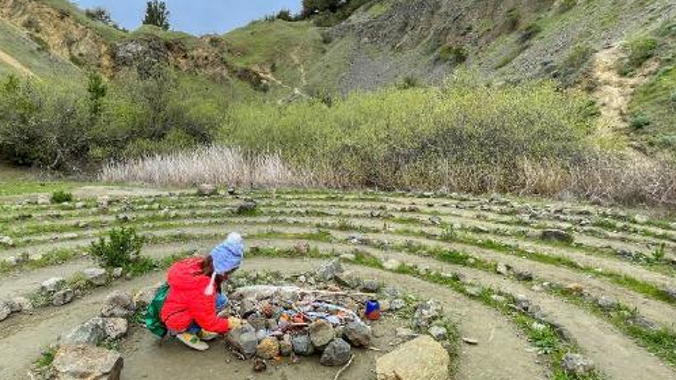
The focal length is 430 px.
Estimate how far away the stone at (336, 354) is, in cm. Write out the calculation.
Opposite edges: (321, 352), (352, 352)
Real size: about 30.6 cm
Apparent size = 352 - 321 = 31 px
Depth = focal length * real size / apparent size = 430 * 30.6 / 31 = 424.5 cm
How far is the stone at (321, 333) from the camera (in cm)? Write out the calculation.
Opposite edges: (311, 323), (323, 348)
Real size: about 28.4 cm
Apparent size = sqrt((323 - 311)^2 + (348 - 323)^2) = 28 px
Depth = focal length * real size / apparent size = 430 * 28.4 / 28 = 436.1 cm
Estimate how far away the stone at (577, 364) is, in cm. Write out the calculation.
Opposite edges: (561, 357), (593, 372)
Real size: about 31.8 cm
Apparent size = sqrt((593 - 561)^2 + (372 - 357)^2) = 35 px
Depth = focal length * real size / apparent size = 430 * 31.8 / 35 = 390.7 cm
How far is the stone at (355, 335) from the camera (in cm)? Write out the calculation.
Opposite edges: (342, 333), (372, 333)
Real size: about 30.9 cm
Apparent size = 372 - 342 = 30 px
Depth = focal length * real size / apparent size = 430 * 30.9 / 30 = 442.9 cm
